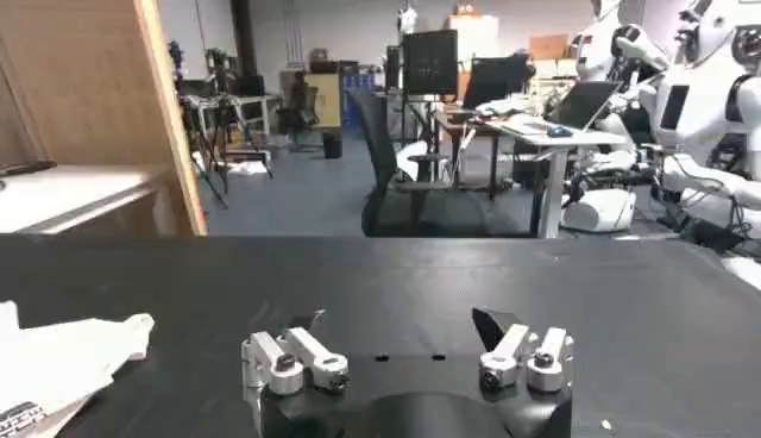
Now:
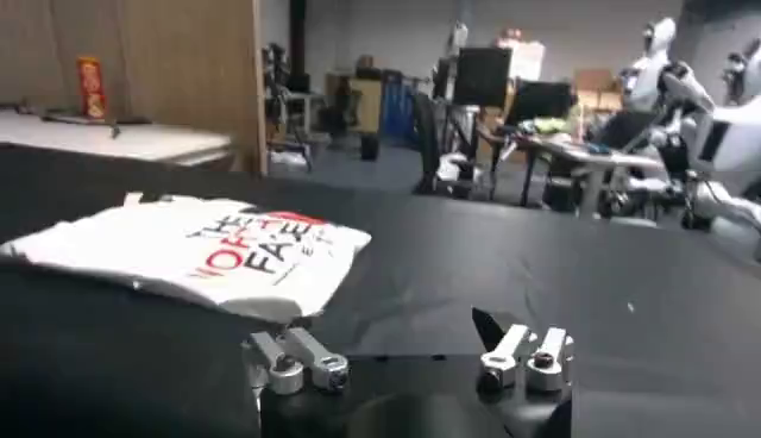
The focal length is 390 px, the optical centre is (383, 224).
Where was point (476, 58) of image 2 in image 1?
[422, 44]
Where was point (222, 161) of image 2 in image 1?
[140, 201]
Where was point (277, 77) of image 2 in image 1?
[222, 85]
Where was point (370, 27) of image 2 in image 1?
[318, 19]
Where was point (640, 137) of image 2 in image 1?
[599, 110]
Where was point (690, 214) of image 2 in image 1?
[659, 190]
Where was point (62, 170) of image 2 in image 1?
out of view
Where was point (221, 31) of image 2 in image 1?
[125, 49]
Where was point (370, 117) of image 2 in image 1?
[331, 111]
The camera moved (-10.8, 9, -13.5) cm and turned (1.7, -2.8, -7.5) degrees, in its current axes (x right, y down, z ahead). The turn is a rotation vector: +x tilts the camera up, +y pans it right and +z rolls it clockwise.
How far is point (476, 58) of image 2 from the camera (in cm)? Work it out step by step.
Match in image 1: (422, 44)
Lens distortion: small
With the camera's turn undone = (422, 44) rotated by (-1.7, 2.8, 7.5) degrees = (463, 64)
Parallax in x = 463 - 476 = -13 px
Pixels from centre = 463 - 383 = 80 px
Depth = (focal length * move right - pixels from centre * move ahead) / parallax = (390 * (-10.8) - 80 * (-13.5)) / (-13) = (-4212 - (-1080)) / (-13) = -3132 / (-13) = 240.9 cm
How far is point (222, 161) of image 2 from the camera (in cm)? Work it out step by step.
Match in image 1: (140, 201)
Lens distortion: small
With the camera's turn undone = (140, 201) rotated by (-1.7, 2.8, 7.5) degrees = (170, 184)
Parallax in x = 170 - 222 = -52 px
Pixels from centre = 170 - 383 = -213 px
Depth = (focal length * move right - pixels from centre * move ahead) / parallax = (390 * (-10.8) - (-213) * (-13.5)) / (-52) = (-4212 - 2875.5) / (-52) = -7087.5 / (-52) = 136.3 cm
